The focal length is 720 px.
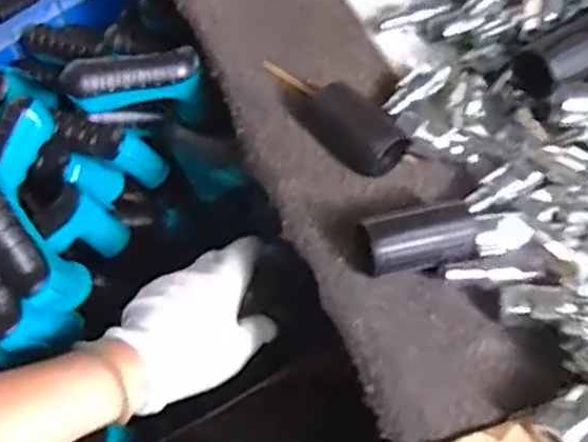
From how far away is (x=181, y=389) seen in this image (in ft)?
1.532

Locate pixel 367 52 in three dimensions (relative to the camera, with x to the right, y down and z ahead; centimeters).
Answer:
(5.1, -12.2, 53.0)

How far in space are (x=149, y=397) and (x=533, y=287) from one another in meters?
0.236

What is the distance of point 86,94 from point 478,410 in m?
0.341

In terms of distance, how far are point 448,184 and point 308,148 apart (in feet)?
0.292

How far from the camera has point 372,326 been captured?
15.93 inches

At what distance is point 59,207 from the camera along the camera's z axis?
58.6 cm

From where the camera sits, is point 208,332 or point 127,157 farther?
point 127,157

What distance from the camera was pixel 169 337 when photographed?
1.550 feet

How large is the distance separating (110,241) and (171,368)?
202 millimetres

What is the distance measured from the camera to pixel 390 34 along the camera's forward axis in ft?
1.751

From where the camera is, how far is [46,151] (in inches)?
23.40

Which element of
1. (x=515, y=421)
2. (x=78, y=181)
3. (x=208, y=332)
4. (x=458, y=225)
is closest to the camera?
(x=515, y=421)

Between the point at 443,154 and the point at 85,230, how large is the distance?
30.0 centimetres

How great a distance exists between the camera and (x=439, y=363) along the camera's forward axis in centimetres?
39.3

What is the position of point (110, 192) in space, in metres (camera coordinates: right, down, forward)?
(-0.171, -0.027, 0.655)

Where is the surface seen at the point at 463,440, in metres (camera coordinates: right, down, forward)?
(0.080, 0.106, 0.368)

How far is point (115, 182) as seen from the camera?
66.3cm

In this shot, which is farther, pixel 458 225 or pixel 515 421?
pixel 458 225

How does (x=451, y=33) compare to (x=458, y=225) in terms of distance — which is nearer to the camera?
(x=458, y=225)

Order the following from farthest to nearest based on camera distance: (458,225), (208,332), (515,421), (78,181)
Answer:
(78,181) > (208,332) > (458,225) > (515,421)

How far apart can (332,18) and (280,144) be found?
5.31 inches

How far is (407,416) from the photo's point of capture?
38.2 centimetres
